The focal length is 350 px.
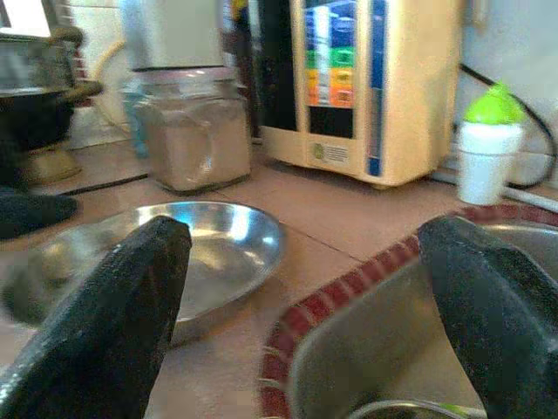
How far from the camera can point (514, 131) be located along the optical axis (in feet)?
1.035

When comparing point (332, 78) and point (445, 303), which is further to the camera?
point (332, 78)

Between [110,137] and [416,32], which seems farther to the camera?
[110,137]

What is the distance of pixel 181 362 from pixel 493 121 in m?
0.324

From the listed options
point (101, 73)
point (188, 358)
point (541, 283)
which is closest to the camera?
point (541, 283)

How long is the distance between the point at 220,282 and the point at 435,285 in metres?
0.184

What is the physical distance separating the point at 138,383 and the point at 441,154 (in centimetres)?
43.0

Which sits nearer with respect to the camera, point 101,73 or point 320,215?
point 320,215

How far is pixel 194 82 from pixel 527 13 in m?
0.357

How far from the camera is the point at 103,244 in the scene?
0.909 ft

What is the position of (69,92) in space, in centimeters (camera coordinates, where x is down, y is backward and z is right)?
(-16.6, -51.6, -31.0)

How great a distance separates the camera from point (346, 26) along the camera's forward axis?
0.341 meters

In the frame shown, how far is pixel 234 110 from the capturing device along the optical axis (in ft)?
1.366

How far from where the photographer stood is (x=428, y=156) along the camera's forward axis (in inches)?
15.03

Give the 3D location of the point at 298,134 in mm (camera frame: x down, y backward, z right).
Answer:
(-86, -432, 25)

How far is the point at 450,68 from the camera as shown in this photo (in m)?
0.378

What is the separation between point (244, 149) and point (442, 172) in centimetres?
24.2

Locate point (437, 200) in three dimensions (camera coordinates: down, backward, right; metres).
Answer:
(-0.005, -0.368, 0.168)

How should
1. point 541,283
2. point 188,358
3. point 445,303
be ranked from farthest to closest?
point 188,358, point 445,303, point 541,283

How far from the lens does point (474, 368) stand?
7.6 centimetres

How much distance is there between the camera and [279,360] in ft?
0.629

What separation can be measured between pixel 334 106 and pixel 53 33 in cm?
49.7

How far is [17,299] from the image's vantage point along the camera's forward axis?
8.01 inches
